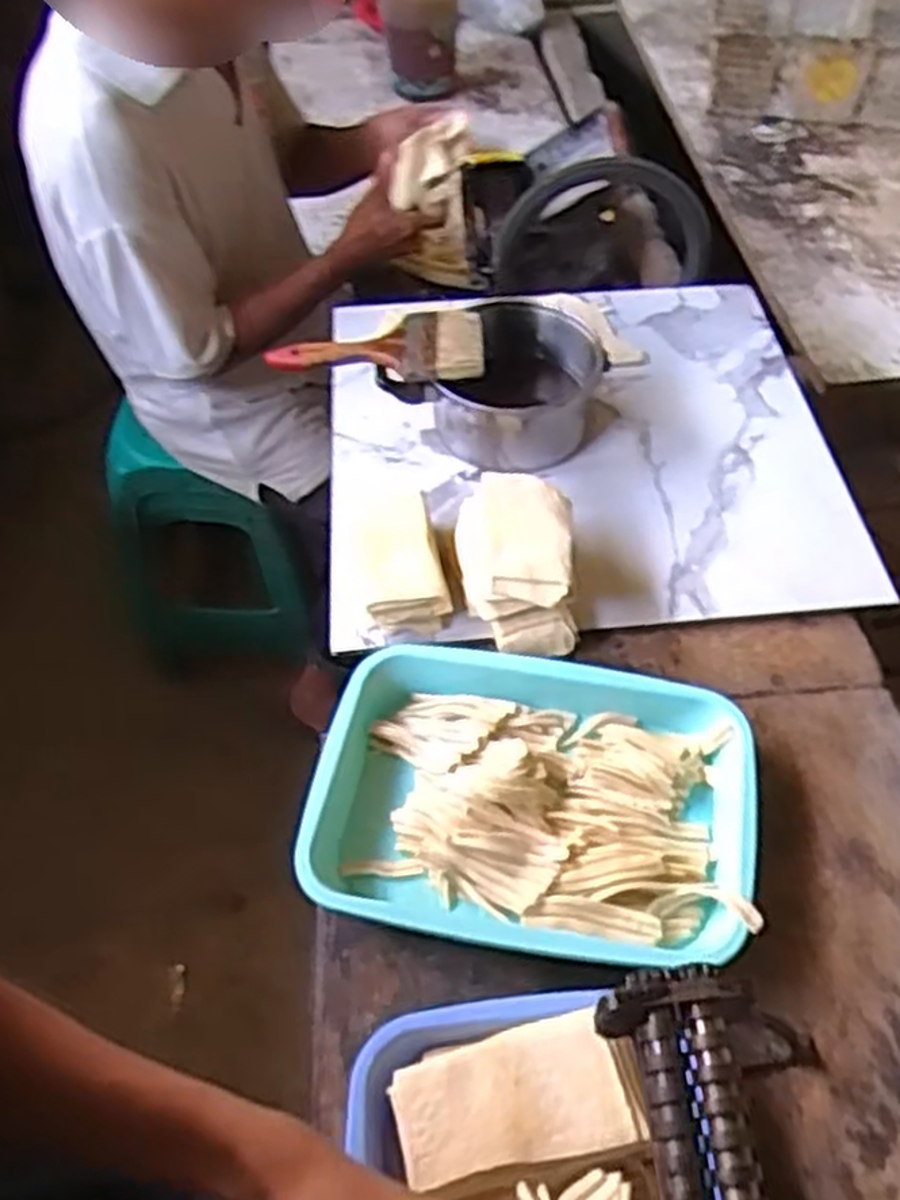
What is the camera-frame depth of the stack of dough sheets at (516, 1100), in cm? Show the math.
Edges: (395, 1123), (627, 1072)
Physical size across the line of sight: about 13.8 cm
Size in the image = sqrt((627 - 395)^2 + (1123 - 1072)^2) = 238 px
Focal length: about 990 px
Depth = focal length * physical size / size in the image = 990 * 13.8 / 238 = 57.4 cm
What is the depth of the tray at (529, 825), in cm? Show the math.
Edges: (315, 768), (758, 843)
Physical size across the line of sight: about 33.0 cm
Size in the image = sqrt((758 - 315)^2 + (843 - 768)^2) = 449 px
Depth = focal length * physical size / size in the image = 990 * 33.0 / 449 = 72.8 cm
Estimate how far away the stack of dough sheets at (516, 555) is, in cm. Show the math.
Edges: (509, 474), (518, 654)
Physical size across the line of sight: about 15.2 cm
Size in the image = sqrt((518 - 509)^2 + (654 - 474)^2) = 180 px
Depth = focal length * physical size / size in the image = 990 * 15.2 / 180 = 83.6 cm
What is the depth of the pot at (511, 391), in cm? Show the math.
Edges: (425, 385), (601, 385)
Physical size across the line of sight: about 17.5 cm
Size in the image = 601 - 425 = 176 px
Depth = focal length * physical size / size in the image = 990 * 17.5 / 176 = 98.4 cm
